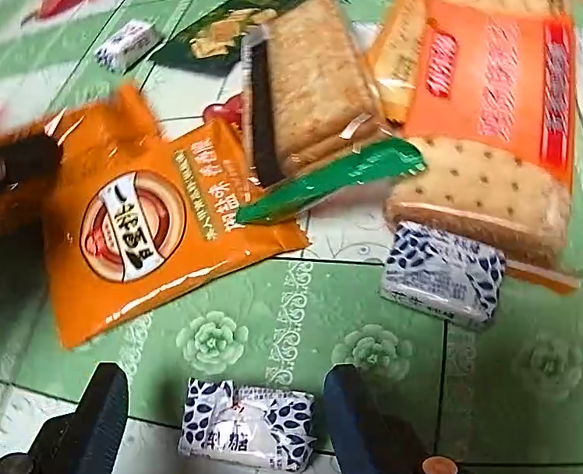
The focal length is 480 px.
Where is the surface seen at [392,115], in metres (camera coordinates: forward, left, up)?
(0.153, -0.034, 0.040)

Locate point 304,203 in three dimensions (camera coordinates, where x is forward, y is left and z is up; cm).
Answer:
(14.2, -0.4, 1.0)

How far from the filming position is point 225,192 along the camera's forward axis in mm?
161

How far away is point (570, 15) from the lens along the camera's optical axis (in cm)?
13.5

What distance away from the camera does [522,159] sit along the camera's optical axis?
12.8 cm

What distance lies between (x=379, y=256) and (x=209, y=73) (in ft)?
0.420

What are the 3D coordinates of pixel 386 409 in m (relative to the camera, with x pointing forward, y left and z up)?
(0.121, -0.026, -0.046)

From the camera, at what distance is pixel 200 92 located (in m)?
0.210

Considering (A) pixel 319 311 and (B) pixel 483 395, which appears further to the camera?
(A) pixel 319 311

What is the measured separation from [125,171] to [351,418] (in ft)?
0.407

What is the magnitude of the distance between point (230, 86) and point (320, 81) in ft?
0.232

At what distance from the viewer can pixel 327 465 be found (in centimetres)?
11.5

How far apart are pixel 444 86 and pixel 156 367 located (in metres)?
0.125

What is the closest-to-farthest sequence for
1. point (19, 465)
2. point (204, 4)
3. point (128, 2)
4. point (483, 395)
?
point (19, 465) < point (483, 395) < point (204, 4) < point (128, 2)

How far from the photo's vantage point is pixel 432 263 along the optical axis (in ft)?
0.414

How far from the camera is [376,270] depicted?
0.145 metres

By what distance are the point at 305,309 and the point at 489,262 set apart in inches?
2.19

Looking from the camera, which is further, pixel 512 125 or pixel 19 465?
pixel 512 125

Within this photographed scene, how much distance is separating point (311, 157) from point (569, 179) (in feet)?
0.257

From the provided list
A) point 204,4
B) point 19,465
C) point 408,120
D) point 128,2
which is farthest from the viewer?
point 128,2

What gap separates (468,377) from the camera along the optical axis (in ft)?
0.400

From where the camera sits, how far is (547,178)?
0.124 m

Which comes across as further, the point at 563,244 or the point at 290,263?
the point at 290,263
